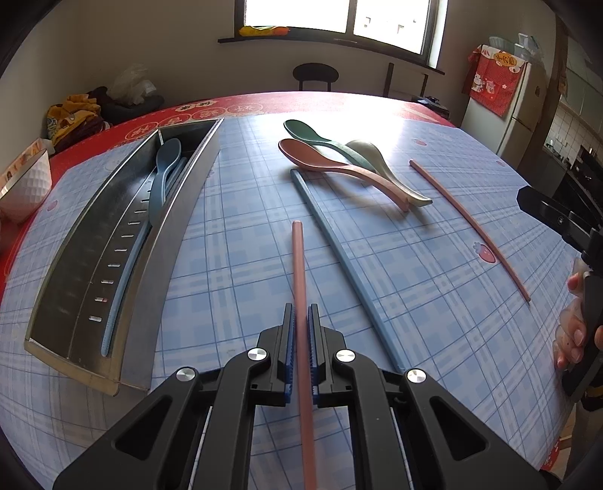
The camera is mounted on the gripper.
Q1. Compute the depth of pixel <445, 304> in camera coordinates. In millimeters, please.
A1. 139 mm

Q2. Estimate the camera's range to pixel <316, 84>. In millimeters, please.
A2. 1051 mm

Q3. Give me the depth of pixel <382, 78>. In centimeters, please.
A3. 112.6 cm

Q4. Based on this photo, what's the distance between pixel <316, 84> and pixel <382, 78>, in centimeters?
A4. 48.8 cm

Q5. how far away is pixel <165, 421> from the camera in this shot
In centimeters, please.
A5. 4.3 cm

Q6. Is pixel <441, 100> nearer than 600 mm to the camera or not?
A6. No

